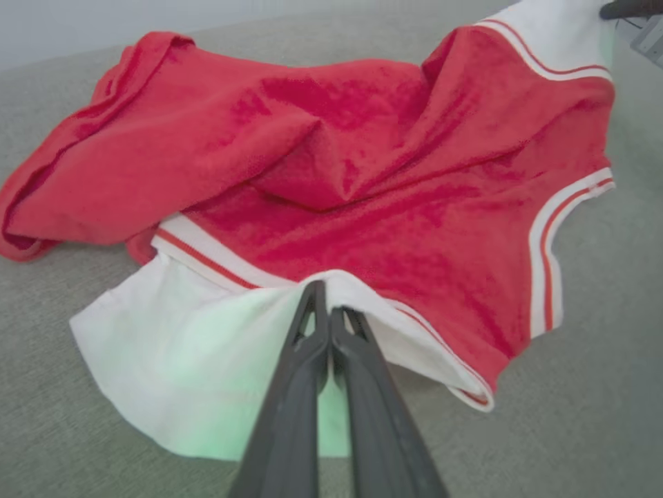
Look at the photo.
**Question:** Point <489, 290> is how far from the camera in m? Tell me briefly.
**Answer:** Looks like 0.18 metres.

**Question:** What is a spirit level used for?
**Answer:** A spirit level is used to check whether a surface is perfectly horizontal or vertical.

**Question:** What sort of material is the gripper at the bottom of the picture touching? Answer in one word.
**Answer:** Fabric

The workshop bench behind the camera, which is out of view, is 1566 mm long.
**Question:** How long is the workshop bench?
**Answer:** The workshop bench is 1566 mm long.

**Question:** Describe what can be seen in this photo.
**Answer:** A crumpled red garment with white parts and striped trim is spread out on a grey surface. A dark gripper reaches in from the bottom and has its tips at the white fabric. Part of another dark tool shows at the top right corner, next to another white part of the garment.

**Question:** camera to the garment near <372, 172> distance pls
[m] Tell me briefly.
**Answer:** Close to 0.19 metres.

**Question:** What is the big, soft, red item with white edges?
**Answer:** It is a piece of clothing.

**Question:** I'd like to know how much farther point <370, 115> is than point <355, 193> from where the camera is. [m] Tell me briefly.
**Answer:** About 0.03 metres further away.

